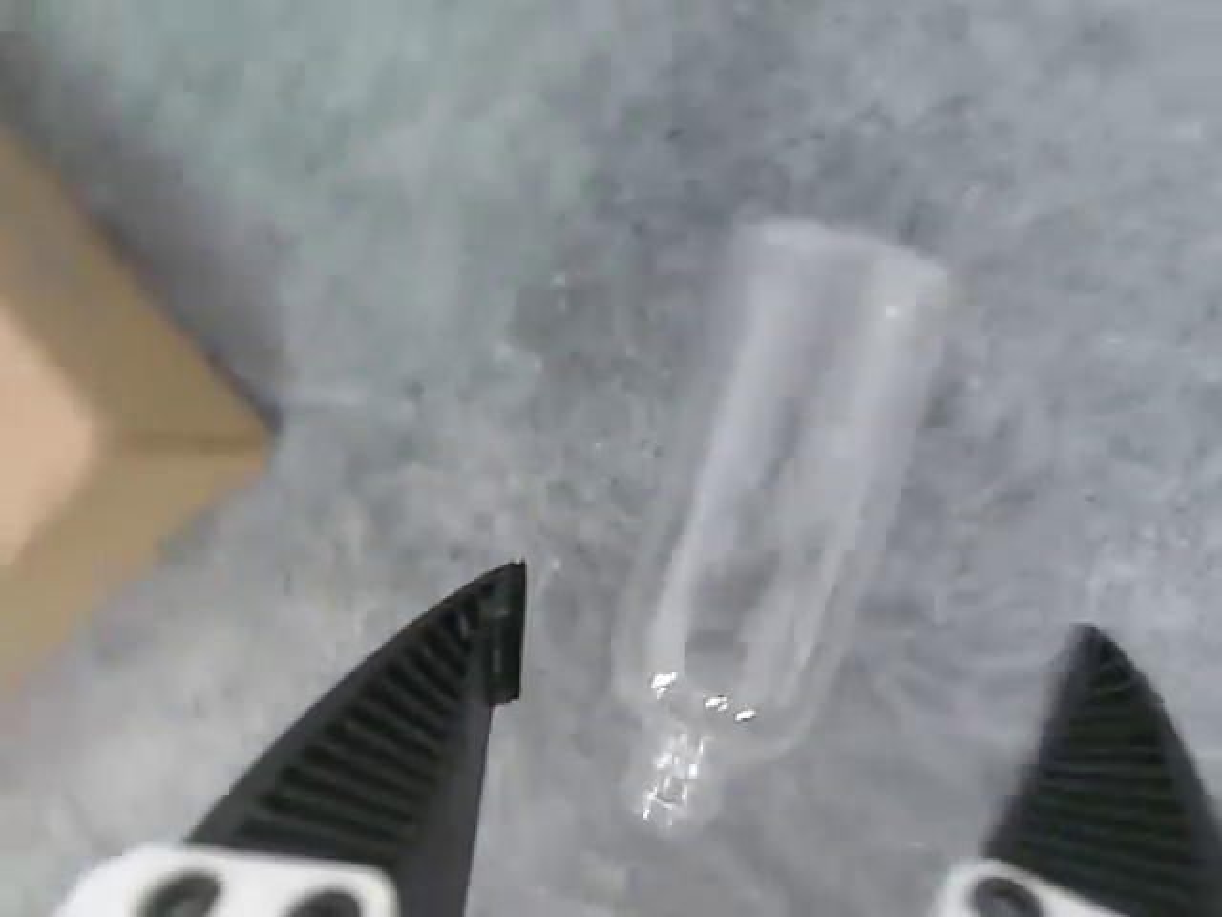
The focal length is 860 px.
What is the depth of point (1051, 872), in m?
0.078
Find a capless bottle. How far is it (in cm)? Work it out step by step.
Location: (821, 384)
Opposite edges: (678, 823), (855, 230)
Span in the image = √((855 - 678)² + (823 - 230)²) = 619 px
Real span ≈ 13.3 cm
Distance = focal length × real span / span in the image = 860 × 13.3 / 619 = 18.5 cm
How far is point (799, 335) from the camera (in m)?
0.182
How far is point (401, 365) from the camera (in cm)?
19.3
